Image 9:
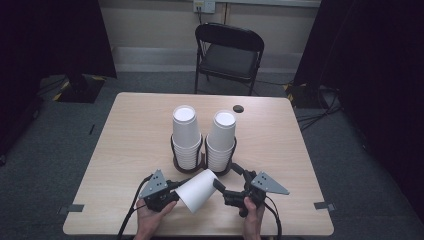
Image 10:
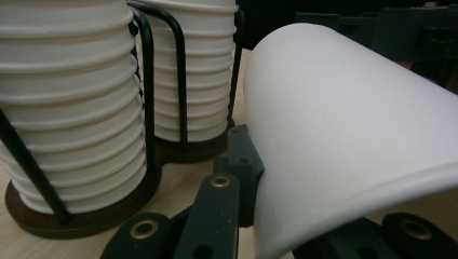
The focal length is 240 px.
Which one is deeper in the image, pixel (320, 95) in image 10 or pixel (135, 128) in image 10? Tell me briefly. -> pixel (135, 128) in image 10
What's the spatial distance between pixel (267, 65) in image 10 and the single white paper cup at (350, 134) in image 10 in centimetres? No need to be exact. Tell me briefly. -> Approximately 6 cm.
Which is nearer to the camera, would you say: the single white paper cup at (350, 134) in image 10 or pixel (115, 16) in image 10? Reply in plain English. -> The single white paper cup at (350, 134) in image 10, by the look of it.
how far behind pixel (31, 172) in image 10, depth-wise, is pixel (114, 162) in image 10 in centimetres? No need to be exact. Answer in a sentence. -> It's 3 cm farther away.
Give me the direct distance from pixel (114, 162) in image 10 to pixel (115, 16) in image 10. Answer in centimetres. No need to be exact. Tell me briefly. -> Roughly 9 cm.
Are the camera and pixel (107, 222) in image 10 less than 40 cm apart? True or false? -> true
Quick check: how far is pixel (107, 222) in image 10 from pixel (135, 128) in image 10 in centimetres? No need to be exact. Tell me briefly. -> Estimated: 7 cm.
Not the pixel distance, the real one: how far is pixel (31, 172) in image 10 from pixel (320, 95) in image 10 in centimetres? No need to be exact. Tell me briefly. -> Straight line: 14 cm.
